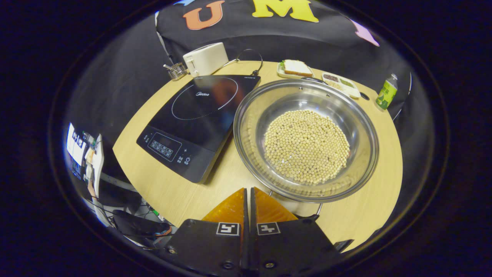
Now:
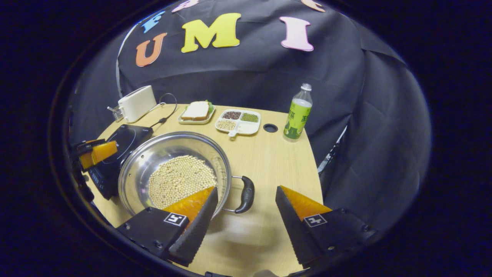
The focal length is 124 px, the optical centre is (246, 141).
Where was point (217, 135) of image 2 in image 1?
hidden
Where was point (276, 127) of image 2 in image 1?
[367, 97]
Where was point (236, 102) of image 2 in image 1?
[319, 67]
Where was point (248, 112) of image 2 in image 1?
[342, 78]
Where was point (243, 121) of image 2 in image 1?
[344, 85]
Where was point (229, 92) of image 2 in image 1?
[313, 58]
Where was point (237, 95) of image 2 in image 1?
[321, 62]
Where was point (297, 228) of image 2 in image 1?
on the gripper
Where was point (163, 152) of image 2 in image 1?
[302, 102]
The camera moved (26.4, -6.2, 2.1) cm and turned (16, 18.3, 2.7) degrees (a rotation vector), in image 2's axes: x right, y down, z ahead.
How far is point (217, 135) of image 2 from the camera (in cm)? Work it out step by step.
Match in image 1: hidden, so can't triangulate
Depth ≈ 41.9 cm
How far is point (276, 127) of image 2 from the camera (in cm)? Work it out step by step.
Match in image 1: (367, 97)
Lens distortion: too large to triangulate
Depth ≈ 46.2 cm
